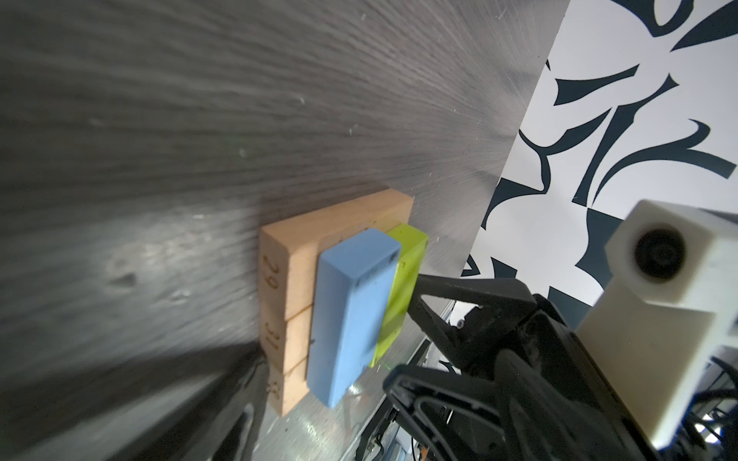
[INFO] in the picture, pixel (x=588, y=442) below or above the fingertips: Below.
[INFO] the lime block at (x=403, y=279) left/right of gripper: Right.
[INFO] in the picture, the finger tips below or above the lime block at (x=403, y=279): Below.
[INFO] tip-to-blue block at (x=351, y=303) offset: 1 centimetre to the left, 3 centimetres up, 0 centimetres forward.
